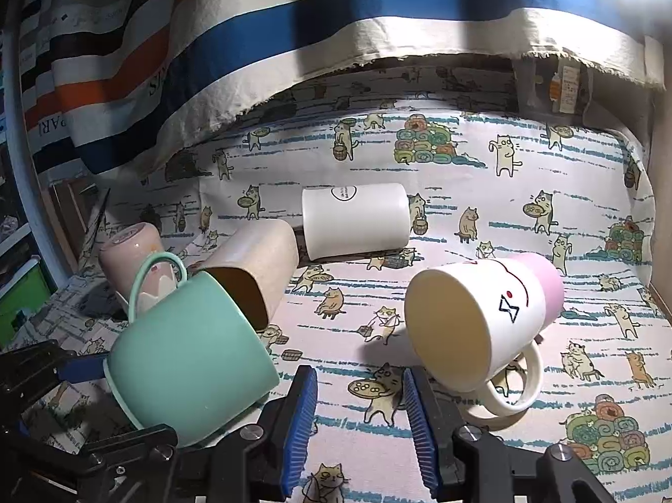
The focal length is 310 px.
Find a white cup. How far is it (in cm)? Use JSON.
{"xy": [351, 218], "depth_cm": 30.9}
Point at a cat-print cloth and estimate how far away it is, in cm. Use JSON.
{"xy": [494, 184], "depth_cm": 32.8}
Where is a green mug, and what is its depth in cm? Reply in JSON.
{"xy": [188, 364], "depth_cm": 14.4}
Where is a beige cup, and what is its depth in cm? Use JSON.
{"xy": [255, 264], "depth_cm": 23.7}
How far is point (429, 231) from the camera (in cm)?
37.3
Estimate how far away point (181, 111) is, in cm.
27.1
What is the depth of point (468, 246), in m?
0.354
